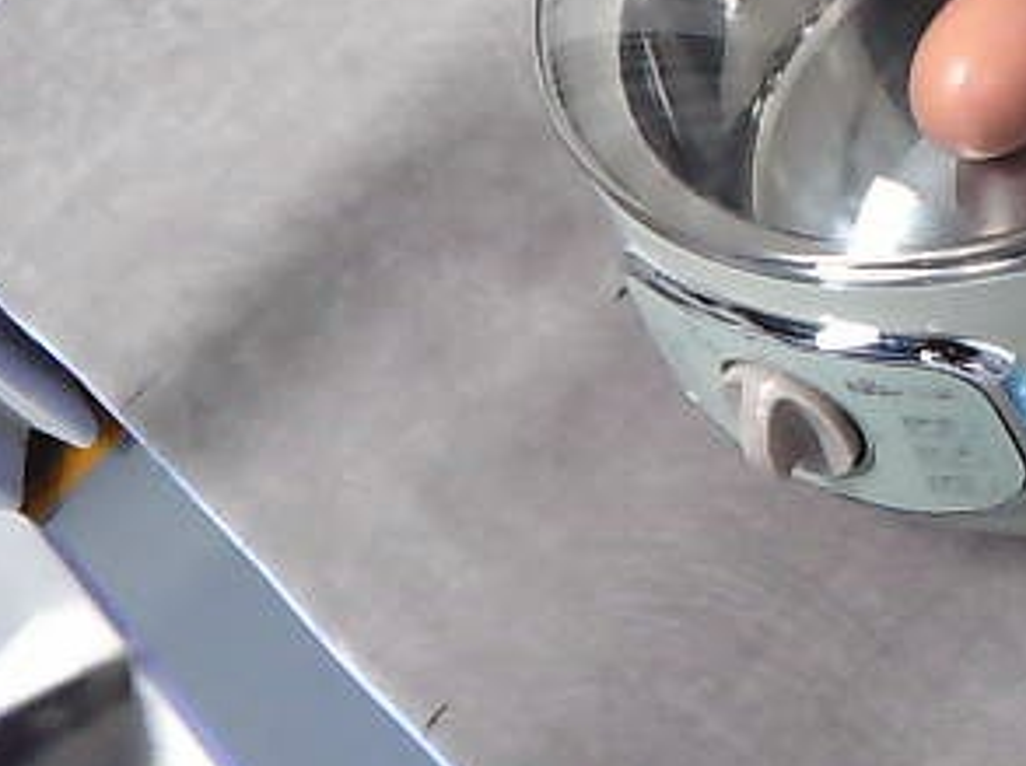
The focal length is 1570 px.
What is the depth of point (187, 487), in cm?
57.6
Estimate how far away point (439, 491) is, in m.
0.528
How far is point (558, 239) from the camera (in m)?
0.572
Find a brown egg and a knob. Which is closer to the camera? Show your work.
Brown egg: pixel (996, 68), depth: about 41.7 cm
Knob: pixel (796, 428), depth: about 37.8 cm
Comparison: 37.8 < 41.7
Answer: knob
